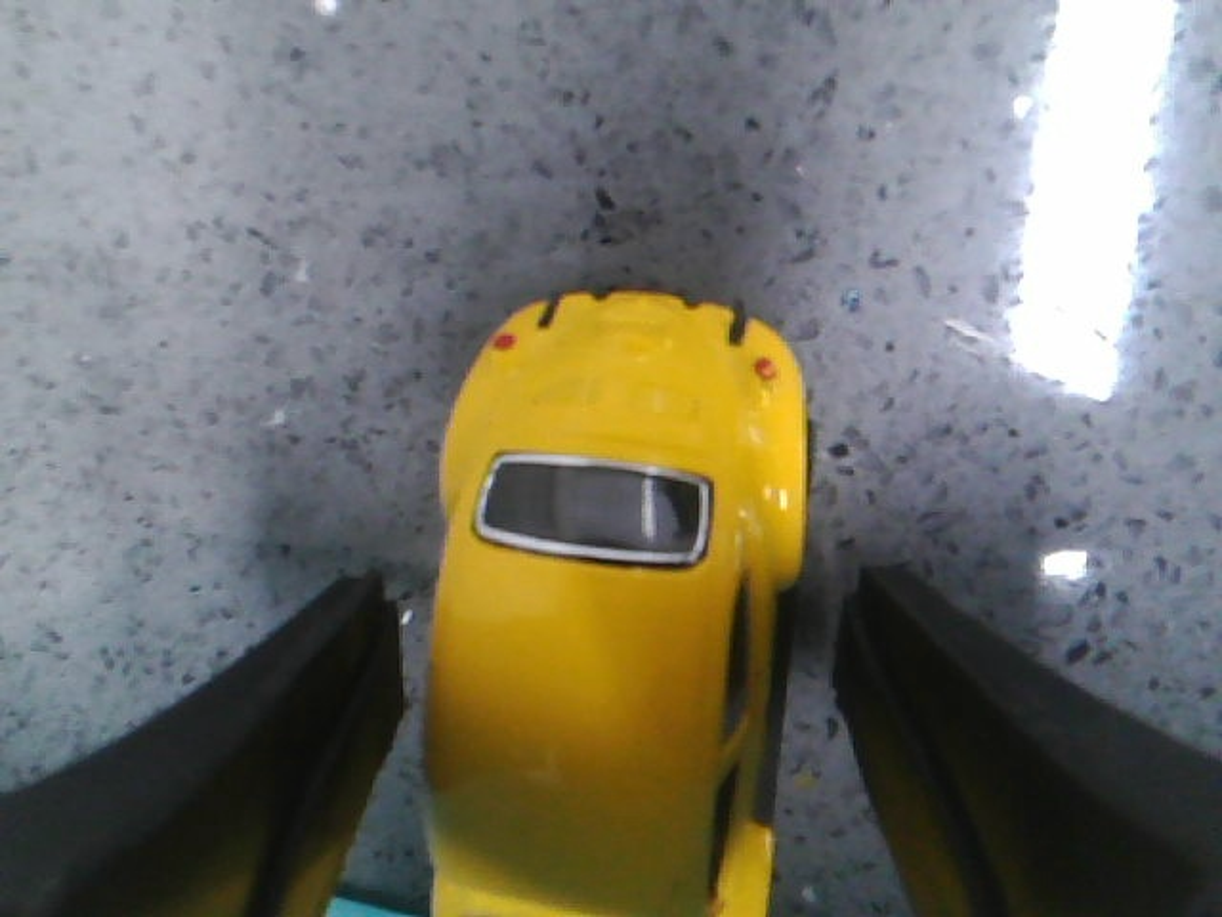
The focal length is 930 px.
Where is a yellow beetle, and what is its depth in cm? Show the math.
Position in the image: (625, 463)
Endpoints: (435, 597), (776, 619)
Apparent span = sqrt((776 - 435)^2 + (619 - 597)^2) = 342 px
True span ≈ 3.9 cm
Distance from the camera = focal length * true span / apparent span = 930 * 3.9 / 342 = 10.6 cm
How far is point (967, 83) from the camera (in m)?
0.110
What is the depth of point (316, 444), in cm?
14.3
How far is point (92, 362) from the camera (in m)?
0.149
